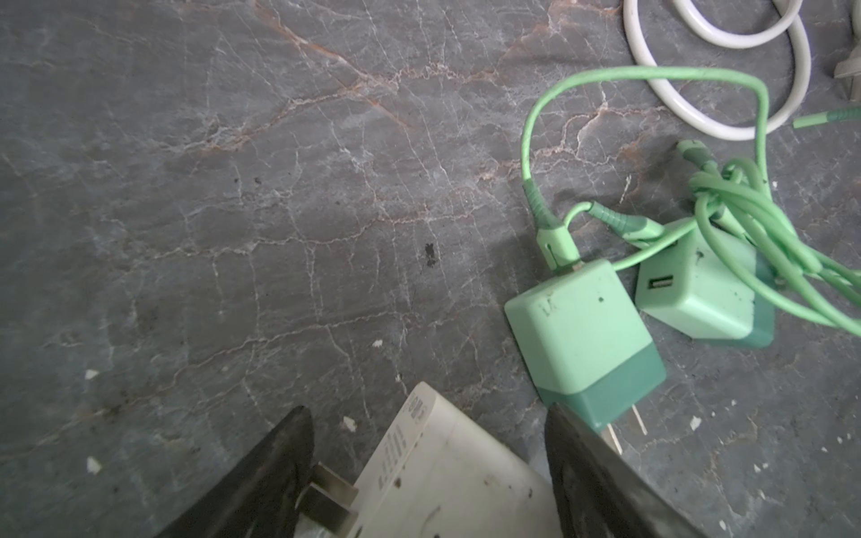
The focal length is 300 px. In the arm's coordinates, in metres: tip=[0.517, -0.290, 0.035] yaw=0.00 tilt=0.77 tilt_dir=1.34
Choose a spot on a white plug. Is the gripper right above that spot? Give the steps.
White plug: pixel (447, 470)
Where the gripper would land: (428, 429)
Error right in the image ≈ 0.003 m
Error up in the image ≈ -0.008 m
Image right, in the arm's axes = (cos(yaw), sin(yaw)) = (cos(0.00), sin(0.00)) = (1.000, 0.000)
Image up, in the arm's axes = (-sin(yaw), cos(yaw)) = (0.000, 1.000)
Move = error right × image right + error up × image up = 0.003 × (1.000, 0.000) + (-0.008) × (0.000, 1.000) = (0.003, -0.008) m
Goal = tip + move = (0.517, -0.290) + (0.003, -0.008) = (0.520, -0.298) m
Distance to move = √(0.003² + (-0.008)²) = 0.009 m
Lined up (within 0.02 m)? 0.009 < 0.02, so yes
